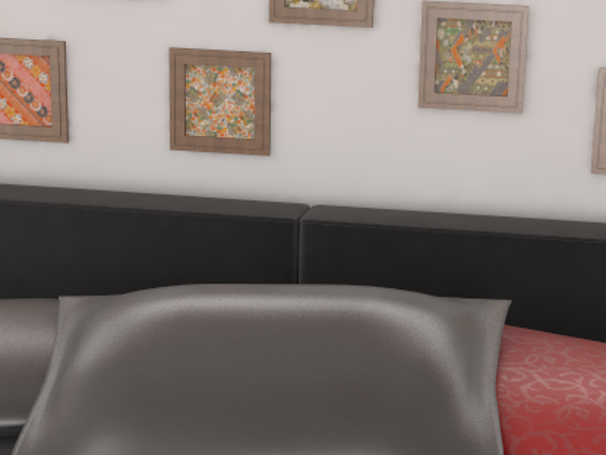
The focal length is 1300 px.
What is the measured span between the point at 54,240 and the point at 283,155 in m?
0.47

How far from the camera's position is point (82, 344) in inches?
77.9

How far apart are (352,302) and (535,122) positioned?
0.71 m

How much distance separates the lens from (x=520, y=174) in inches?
98.2

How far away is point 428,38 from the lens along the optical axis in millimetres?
2465

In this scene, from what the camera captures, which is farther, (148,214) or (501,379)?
(148,214)

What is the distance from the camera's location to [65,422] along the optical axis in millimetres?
1888

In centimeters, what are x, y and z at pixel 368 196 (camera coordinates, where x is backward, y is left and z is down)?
(-256, -13, -6)

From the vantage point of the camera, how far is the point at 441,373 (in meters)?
1.86

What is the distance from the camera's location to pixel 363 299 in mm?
1961

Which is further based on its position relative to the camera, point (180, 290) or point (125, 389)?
point (180, 290)

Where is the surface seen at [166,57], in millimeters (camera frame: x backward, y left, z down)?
(-2589, 264, -330)

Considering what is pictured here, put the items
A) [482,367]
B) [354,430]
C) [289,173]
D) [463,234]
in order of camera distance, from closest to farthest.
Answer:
[354,430], [482,367], [463,234], [289,173]

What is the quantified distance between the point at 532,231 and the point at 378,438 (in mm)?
689

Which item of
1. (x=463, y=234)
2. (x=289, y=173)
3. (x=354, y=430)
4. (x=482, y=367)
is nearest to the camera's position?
(x=354, y=430)

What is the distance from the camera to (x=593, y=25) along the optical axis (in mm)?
2407

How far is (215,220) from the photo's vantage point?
244 centimetres

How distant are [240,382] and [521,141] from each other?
35.2 inches

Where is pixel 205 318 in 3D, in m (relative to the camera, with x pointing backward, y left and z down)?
(-1.94, 0.14, 0.14)

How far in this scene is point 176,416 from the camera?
1.84m

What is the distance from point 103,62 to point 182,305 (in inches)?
31.8

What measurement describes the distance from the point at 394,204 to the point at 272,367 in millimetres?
768

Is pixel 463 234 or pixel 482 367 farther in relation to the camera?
pixel 463 234
